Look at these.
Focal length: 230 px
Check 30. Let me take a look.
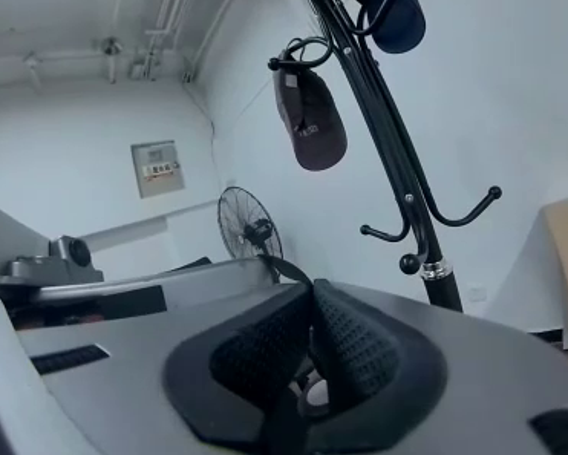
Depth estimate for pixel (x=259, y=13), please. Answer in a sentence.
From the look of it, pixel (x=259, y=13) is 1.42 m from the camera.

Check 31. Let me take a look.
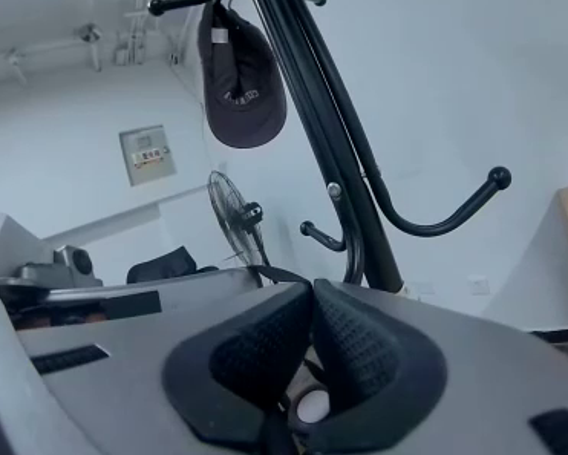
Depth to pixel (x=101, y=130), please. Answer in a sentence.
Relative to the camera, pixel (x=101, y=130) sits at a depth of 1.92 m.

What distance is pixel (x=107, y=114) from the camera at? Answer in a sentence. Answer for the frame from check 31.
Seen from the camera, pixel (x=107, y=114) lies at a depth of 1.94 m.

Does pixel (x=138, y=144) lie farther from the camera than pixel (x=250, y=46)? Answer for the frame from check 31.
yes

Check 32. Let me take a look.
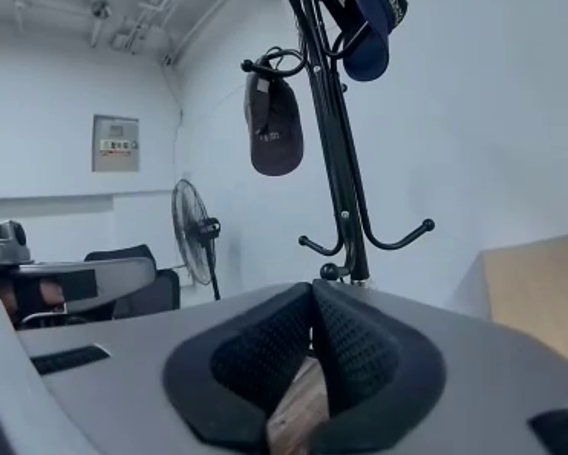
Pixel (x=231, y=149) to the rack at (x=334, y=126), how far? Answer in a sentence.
The actual distance between pixel (x=231, y=149) and the rack at (x=334, y=126) is close to 1.72 m.

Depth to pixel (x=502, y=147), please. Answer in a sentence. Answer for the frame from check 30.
Pixel (x=502, y=147) is at a depth of 0.70 m.

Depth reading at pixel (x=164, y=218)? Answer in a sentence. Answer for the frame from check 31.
Pixel (x=164, y=218) lies at roughly 2.29 m from the camera.

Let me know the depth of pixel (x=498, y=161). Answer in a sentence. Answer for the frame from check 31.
The camera depth at pixel (x=498, y=161) is 0.63 m.

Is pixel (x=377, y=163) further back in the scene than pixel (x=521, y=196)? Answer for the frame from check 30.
yes

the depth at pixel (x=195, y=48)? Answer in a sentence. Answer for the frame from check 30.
From the lens, pixel (x=195, y=48) is about 2.07 m away.

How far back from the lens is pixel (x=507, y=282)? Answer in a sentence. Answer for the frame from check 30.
Seen from the camera, pixel (x=507, y=282) lies at a depth of 0.88 m.

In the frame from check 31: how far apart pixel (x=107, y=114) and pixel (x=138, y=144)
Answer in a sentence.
distance from pixel (x=107, y=114) to pixel (x=138, y=144) is roughly 0.48 m

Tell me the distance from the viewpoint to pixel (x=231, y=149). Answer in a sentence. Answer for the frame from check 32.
In camera coordinates, pixel (x=231, y=149) has a depth of 1.90 m.

